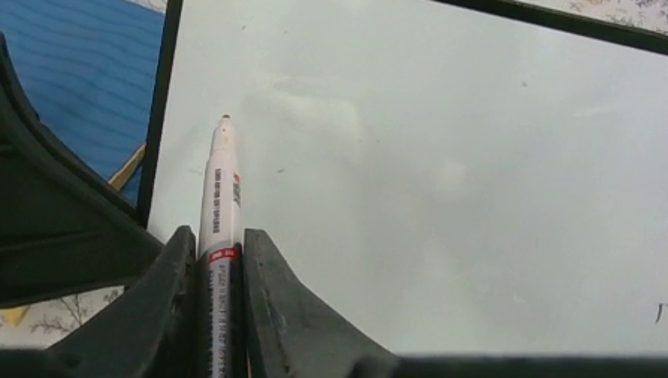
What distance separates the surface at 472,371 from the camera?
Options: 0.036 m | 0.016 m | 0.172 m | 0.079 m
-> 0.036 m
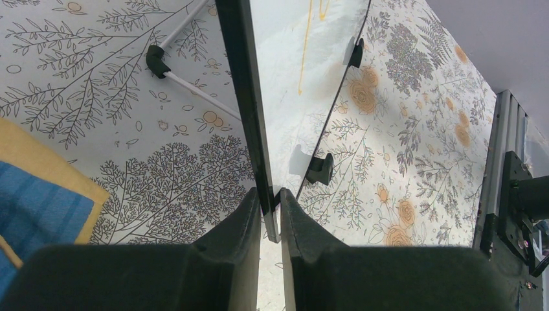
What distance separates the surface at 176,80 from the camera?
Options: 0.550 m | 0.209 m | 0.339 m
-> 0.209 m
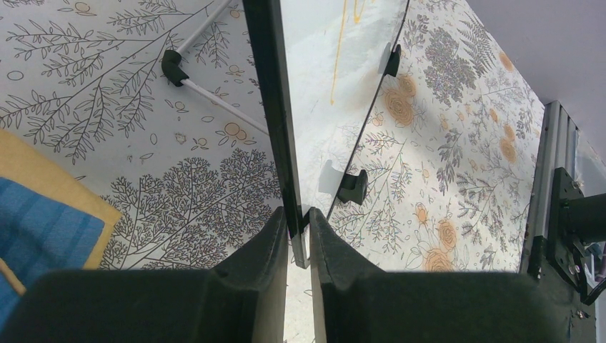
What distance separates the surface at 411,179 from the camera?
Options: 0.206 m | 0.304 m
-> 0.304 m
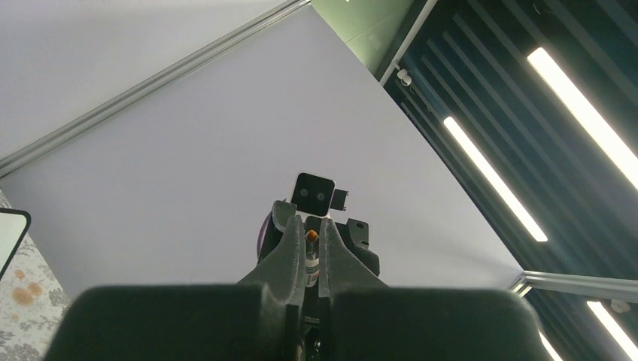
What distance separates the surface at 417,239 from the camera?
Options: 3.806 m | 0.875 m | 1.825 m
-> 0.875 m
